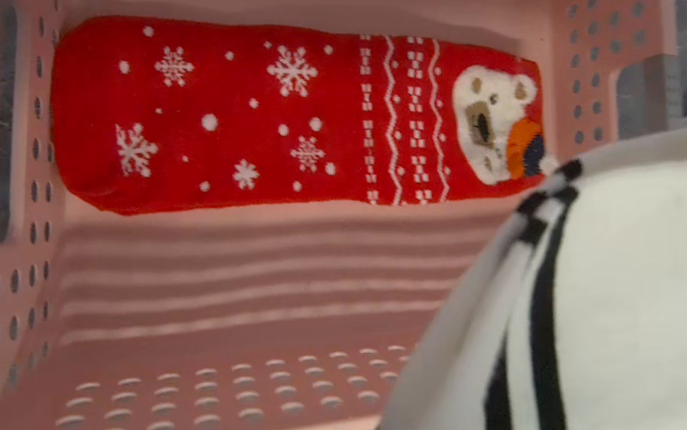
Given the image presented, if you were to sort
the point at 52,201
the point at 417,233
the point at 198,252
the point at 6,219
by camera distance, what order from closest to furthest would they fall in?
1. the point at 6,219
2. the point at 52,201
3. the point at 198,252
4. the point at 417,233

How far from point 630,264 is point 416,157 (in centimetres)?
16.1

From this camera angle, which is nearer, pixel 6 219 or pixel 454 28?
pixel 6 219

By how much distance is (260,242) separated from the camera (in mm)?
263

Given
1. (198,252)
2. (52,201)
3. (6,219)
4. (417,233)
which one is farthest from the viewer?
(417,233)

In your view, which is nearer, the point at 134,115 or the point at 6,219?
the point at 6,219

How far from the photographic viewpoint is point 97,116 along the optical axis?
0.751ft

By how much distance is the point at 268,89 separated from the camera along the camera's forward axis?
9.65 inches

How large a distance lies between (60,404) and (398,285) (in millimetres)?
156

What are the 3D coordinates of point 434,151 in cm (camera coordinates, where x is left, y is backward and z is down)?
(-5.0, -26.5, -3.2)

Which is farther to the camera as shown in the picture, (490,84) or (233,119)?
(490,84)

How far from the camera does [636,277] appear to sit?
0.358ft

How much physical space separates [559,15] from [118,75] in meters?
0.248

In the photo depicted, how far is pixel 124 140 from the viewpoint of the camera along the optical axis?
0.769 feet

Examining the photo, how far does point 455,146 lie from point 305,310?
4.42 inches

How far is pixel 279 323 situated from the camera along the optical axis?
10.52 inches

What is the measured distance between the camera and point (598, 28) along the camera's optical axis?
0.880 ft

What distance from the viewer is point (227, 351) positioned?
253 millimetres

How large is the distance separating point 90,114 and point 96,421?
4.47 inches

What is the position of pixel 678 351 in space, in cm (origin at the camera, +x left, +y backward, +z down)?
(-8.1, -11.7, 3.1)

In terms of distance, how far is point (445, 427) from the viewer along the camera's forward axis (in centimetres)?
7.3

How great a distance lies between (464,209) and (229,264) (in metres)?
0.132

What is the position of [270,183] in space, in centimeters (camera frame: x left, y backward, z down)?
(3.3, -24.9, -1.5)
